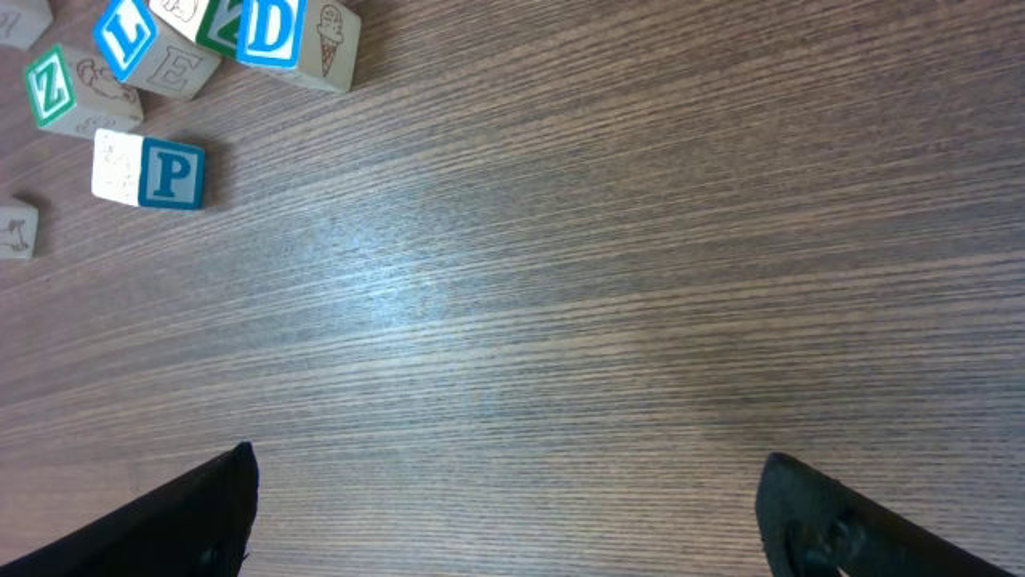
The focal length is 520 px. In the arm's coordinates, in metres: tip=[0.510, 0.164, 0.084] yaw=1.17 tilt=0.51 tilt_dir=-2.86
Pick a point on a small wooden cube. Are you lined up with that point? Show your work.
Small wooden cube: at (80, 101)
Where the gripper would land: (596, 377)
Gap right in the picture ≈ -0.226 m
Gap up in the picture ≈ 0.111 m
Picture right, in the arm's axes = (cos(yaw), sin(yaw)) = (cos(1.17), sin(1.17)) = (0.390, 0.921)
Picture up, in the arm's axes = (-sin(yaw), cos(yaw)) = (-0.921, 0.390)
Move = gap right × picture right + gap up × picture up = -0.226 × (0.390, 0.921) + 0.111 × (-0.921, 0.390) = (-0.190, -0.165) m
Target = tip + move = (0.510, 0.164) + (-0.190, -0.165) = (0.320, -0.001) m
Length of the move = √((-0.190)² + (-0.165)²) = 0.252 m
Lined up (within 0.02 m)? 0.252 ≥ 0.02, so no
